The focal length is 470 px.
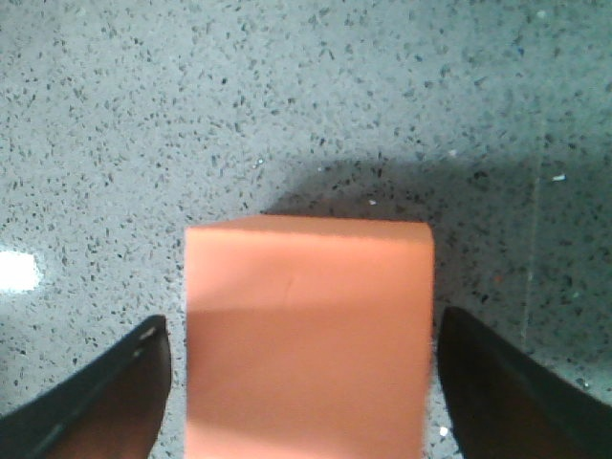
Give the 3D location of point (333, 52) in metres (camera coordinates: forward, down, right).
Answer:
(0.163, -0.057, 0.010)

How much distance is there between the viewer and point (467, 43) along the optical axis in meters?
0.152

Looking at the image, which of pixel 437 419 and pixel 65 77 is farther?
pixel 65 77

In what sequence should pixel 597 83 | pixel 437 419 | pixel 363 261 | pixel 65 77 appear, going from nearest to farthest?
pixel 363 261
pixel 597 83
pixel 437 419
pixel 65 77

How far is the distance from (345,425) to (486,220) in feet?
0.272

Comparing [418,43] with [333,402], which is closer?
[333,402]

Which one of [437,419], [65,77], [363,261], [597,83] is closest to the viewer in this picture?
[363,261]

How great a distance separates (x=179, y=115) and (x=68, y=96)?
4.9 cm

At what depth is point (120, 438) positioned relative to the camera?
0.280 ft

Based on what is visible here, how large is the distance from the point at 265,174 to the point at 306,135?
0.021 meters

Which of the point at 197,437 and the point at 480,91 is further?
the point at 480,91

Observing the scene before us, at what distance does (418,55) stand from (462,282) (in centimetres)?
7.7

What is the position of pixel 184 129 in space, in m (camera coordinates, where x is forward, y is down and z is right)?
(0.178, -0.034, -0.045)

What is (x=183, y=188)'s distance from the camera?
0.592 feet

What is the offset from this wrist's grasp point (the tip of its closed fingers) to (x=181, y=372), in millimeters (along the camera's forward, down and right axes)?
(72, 29, -51)

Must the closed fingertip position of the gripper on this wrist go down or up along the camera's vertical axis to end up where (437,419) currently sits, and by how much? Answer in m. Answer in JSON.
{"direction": "down", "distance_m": 0.038}

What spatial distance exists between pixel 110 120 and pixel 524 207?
0.154 meters

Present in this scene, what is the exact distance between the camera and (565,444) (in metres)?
0.064

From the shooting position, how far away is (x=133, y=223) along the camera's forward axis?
18.7cm

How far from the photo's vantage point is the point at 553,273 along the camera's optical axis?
0.152m

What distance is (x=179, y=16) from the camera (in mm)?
175

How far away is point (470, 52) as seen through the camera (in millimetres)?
152

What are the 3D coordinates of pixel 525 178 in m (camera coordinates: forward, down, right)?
(0.152, -0.013, 0.071)

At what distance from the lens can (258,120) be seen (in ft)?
0.561

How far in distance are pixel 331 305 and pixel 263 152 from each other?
8.0cm

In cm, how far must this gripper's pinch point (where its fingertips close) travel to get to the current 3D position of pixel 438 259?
6.4

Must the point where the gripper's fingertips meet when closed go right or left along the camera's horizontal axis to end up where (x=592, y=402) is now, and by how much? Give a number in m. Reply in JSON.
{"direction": "right", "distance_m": 0.043}
